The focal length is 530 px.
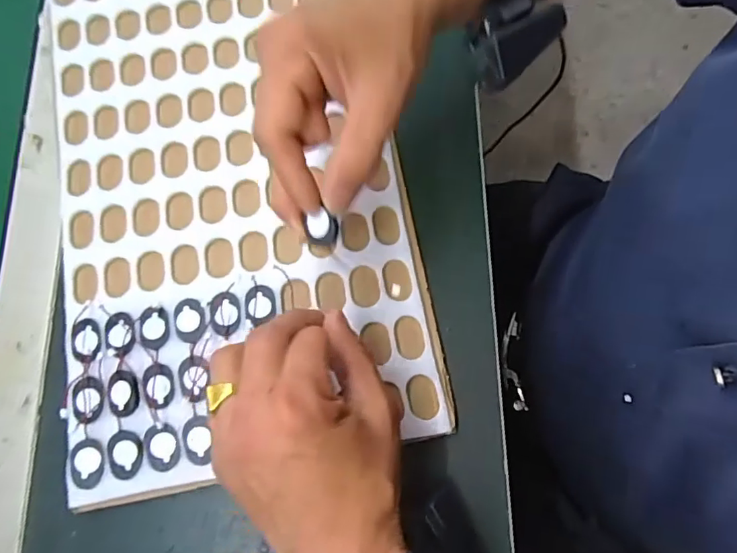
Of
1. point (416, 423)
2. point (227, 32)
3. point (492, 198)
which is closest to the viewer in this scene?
point (416, 423)

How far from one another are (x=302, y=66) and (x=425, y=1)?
7.9 centimetres

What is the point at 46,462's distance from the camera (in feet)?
1.103

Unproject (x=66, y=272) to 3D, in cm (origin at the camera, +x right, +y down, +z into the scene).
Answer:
(-20.5, -0.2, 36.0)

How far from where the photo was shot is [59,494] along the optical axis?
33.0cm

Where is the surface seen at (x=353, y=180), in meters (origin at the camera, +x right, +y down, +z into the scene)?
(-0.008, -0.050, 0.276)

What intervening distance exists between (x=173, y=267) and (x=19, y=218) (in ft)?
0.425

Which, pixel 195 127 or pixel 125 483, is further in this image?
pixel 195 127

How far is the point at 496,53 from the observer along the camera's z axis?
0.309 meters

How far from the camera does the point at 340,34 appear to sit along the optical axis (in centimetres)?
25.7

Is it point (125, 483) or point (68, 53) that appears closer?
point (125, 483)

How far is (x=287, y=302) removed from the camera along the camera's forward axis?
1.123ft

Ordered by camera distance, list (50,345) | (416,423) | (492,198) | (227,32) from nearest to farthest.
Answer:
1. (416,423)
2. (50,345)
3. (227,32)
4. (492,198)

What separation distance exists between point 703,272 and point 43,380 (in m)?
0.389

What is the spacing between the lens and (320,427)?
23.1 centimetres

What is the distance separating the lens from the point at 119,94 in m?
0.391

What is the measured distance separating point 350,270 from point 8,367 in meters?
0.237

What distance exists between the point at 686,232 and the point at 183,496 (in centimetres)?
31.1

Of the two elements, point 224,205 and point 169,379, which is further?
point 224,205

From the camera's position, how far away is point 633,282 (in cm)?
27.1

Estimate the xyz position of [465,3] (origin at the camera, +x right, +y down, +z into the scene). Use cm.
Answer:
(5.5, -15.4, 29.9)

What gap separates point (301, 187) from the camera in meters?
0.272

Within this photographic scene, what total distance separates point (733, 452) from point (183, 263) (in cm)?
31.9
